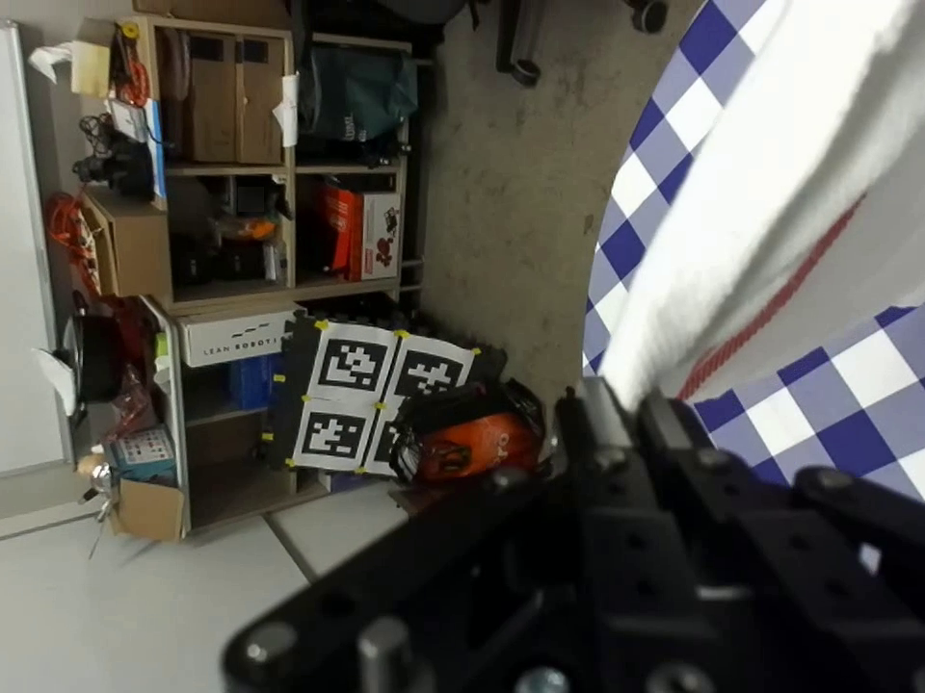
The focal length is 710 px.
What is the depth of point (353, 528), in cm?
223.5
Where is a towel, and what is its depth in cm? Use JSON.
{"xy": [859, 61], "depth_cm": 11.9}
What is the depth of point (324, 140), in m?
2.04
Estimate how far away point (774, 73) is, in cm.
12.7
